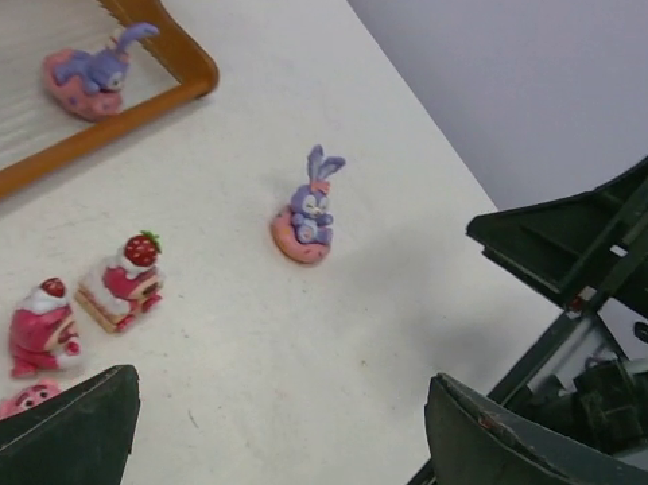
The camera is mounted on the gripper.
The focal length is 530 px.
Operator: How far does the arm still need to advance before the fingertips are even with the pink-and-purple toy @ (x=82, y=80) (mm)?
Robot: around 316 mm
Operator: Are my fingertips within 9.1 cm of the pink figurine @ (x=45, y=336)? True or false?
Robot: false
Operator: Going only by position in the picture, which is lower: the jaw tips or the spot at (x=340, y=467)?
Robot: the spot at (x=340, y=467)
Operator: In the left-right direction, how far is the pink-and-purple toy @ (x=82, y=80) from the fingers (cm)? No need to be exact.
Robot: 17 cm left
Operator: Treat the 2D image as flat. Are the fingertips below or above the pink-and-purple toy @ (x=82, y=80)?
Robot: below
